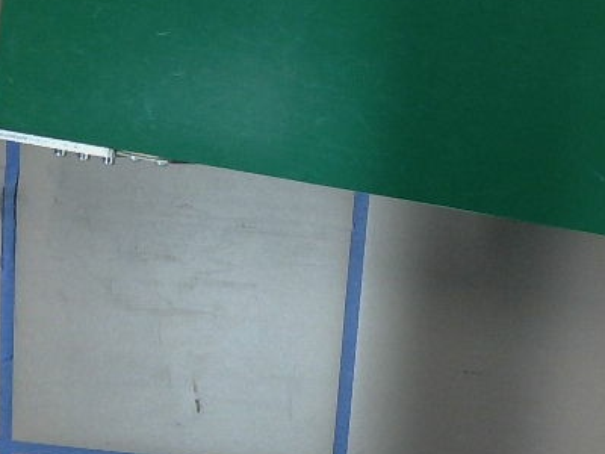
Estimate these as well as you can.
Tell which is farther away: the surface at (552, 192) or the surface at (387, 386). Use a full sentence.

In this photo, of the surface at (552, 192) and the surface at (387, 386), the more distant one is the surface at (387, 386).

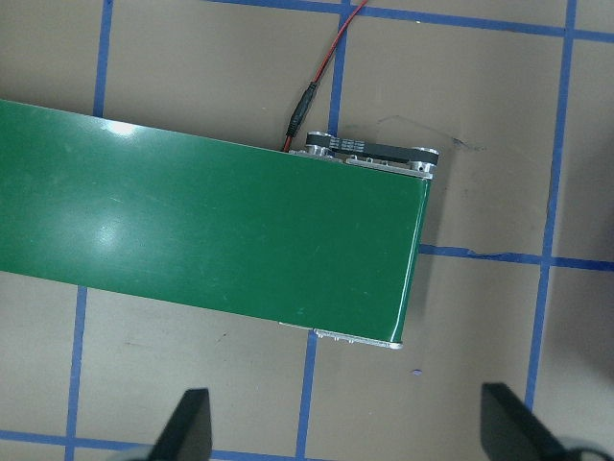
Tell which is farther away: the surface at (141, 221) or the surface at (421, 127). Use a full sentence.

In this photo, of the surface at (141, 221) and the surface at (421, 127), the more distant one is the surface at (421, 127).

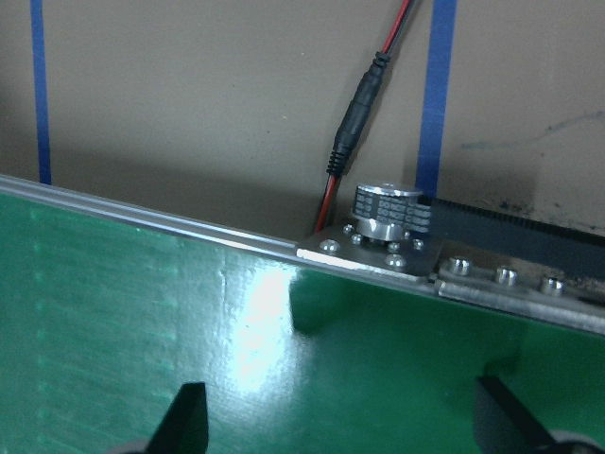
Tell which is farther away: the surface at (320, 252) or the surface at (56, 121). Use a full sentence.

In this photo, of the surface at (320, 252) and the surface at (56, 121), the more distant one is the surface at (56, 121).

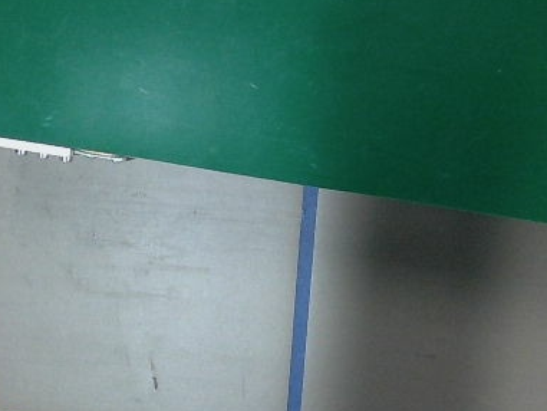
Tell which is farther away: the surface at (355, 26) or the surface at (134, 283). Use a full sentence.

In this photo, of the surface at (355, 26) and the surface at (134, 283), the more distant one is the surface at (134, 283).

